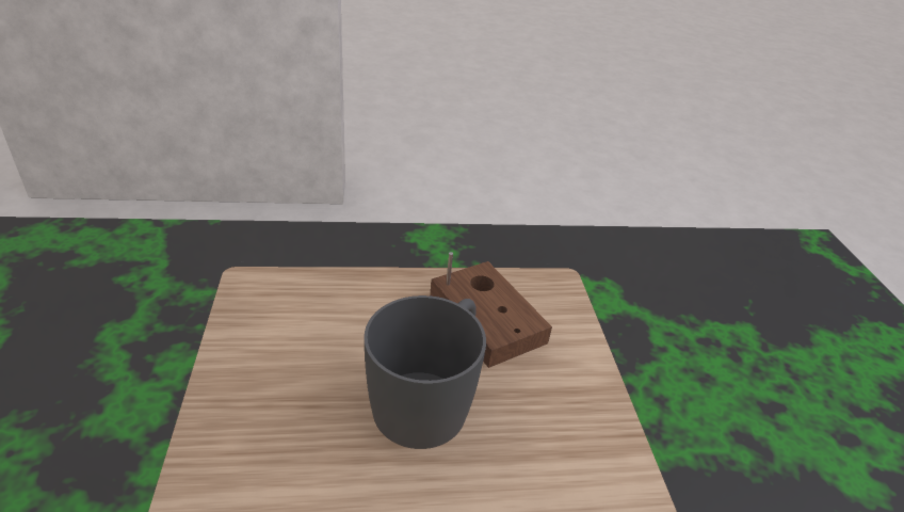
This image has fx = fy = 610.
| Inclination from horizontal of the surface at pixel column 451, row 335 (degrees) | 87 |
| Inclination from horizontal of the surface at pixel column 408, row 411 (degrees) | 87 |
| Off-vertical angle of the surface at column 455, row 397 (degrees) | 2 |
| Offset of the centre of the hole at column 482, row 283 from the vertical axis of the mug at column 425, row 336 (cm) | 15 |
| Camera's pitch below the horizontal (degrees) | 37 |
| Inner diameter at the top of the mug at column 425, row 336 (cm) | 8 |
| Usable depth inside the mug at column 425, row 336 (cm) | 8 |
